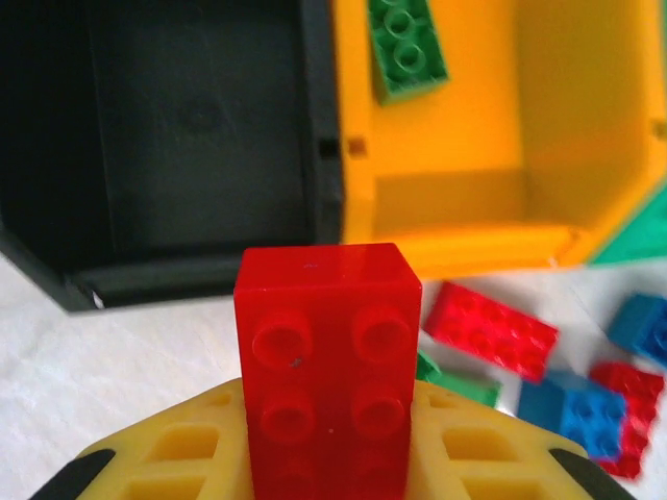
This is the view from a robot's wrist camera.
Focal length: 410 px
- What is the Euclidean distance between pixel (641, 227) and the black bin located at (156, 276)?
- about 8.3 inches
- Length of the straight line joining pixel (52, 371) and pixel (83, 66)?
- about 6.0 inches
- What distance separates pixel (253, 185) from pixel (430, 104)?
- about 4.0 inches
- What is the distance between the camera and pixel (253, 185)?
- about 8.3 inches
